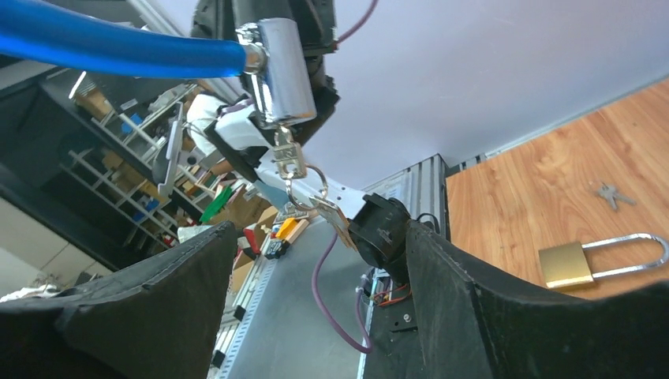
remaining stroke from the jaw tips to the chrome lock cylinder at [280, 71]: 4 cm
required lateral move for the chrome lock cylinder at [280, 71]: left
